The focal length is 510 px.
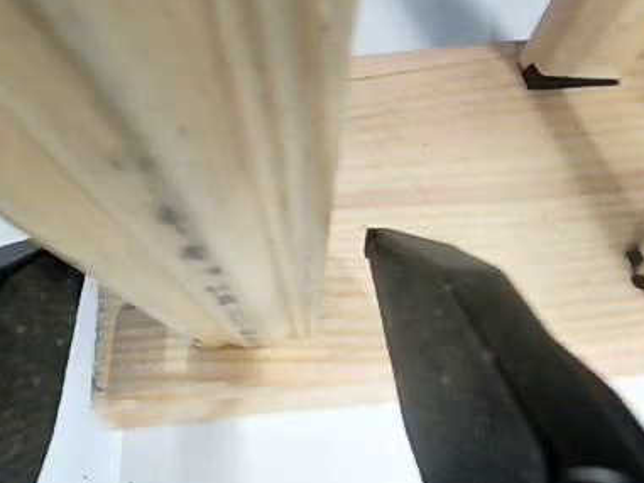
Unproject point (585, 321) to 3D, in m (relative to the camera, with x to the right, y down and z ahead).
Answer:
(0.071, 0.022, 0.155)

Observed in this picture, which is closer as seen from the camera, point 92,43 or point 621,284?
point 92,43

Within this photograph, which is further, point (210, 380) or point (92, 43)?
point (210, 380)

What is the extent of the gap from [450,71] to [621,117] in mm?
59

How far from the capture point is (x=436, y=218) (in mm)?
168

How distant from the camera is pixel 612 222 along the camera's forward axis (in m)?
0.17

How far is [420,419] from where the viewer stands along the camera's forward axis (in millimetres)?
81

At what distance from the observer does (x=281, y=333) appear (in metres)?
0.13

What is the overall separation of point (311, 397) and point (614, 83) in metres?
0.16

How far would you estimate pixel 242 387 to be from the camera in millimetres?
139

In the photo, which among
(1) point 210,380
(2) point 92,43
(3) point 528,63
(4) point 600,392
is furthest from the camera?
(3) point 528,63

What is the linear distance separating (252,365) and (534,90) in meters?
0.14

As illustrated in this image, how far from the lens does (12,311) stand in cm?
6.6

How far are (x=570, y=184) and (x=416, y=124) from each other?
5.2 cm

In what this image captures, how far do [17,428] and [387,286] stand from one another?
6.3 centimetres

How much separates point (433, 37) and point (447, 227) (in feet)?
0.40

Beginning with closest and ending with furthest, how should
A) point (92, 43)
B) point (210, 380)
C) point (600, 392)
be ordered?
point (92, 43), point (600, 392), point (210, 380)

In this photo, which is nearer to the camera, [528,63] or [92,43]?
[92,43]

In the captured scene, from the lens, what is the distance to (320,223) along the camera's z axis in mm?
85

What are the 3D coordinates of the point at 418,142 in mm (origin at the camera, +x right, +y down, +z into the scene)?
(33, -35, 183)

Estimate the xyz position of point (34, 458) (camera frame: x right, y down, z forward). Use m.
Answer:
(-0.043, 0.032, 0.073)

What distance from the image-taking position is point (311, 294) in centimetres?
11.7

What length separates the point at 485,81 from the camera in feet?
0.65
